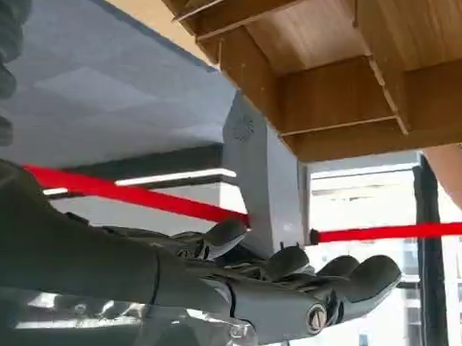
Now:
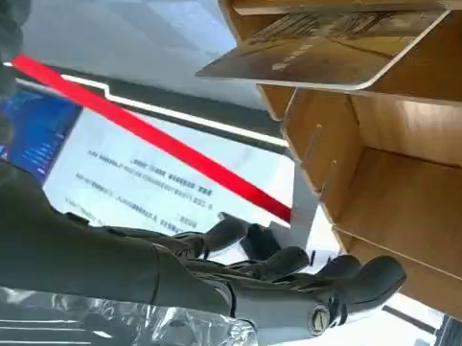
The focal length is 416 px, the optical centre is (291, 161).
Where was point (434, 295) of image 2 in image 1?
[356, 147]
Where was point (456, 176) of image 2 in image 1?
[340, 68]
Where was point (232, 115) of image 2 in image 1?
[157, 166]
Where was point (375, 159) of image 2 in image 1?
[288, 82]
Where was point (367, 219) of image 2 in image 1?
[297, 118]
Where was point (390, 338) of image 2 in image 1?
[381, 311]
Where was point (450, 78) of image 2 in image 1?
out of view
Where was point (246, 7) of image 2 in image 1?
out of view
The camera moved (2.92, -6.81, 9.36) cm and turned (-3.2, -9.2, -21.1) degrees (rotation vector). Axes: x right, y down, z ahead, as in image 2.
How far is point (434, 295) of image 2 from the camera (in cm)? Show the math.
Match in image 1: (356, 147)
Lens distortion: small
With the camera's turn undone = (356, 147) rotated by (3.2, 9.2, 21.1) degrees = (431, 161)
Disparity in y = 161 - 295 = -134 px
Pixels from centre = 161 - 161 = 0 px
Depth = (focal length · move down - pixels from centre · move ahead) / disparity = (416 · (-6.81) - 0 · 9.36) / (-134) = (-2832.96 - 0) / (-134) = -2832.96 / (-134) = 21.1 cm
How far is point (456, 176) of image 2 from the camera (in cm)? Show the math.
Match in image 1: (340, 68)
Lens distortion: small
With the camera's turn undone = (340, 68) rotated by (3.2, 9.2, 21.1) degrees = (446, 77)
Disparity in y = 77 - 176 = -99 px
Pixels from centre = 77 - 161 = -84 px
Depth = (focal length · move down - pixels from centre · move ahead) / disparity = (416 · (-6.81) - (-84) · 9.36) / (-99) = (-2832.96 - (-786.24)) / (-99) = -2046.72 / (-99) = 20.7 cm
